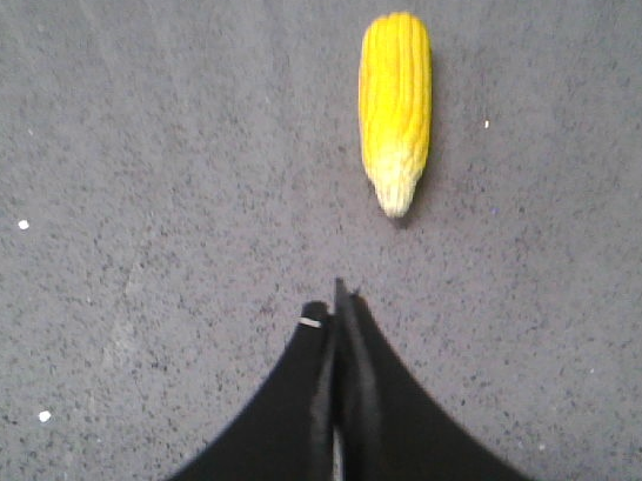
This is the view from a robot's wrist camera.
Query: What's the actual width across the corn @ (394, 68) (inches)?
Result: 1.9
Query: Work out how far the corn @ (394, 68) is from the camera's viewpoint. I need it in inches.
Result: 15.6
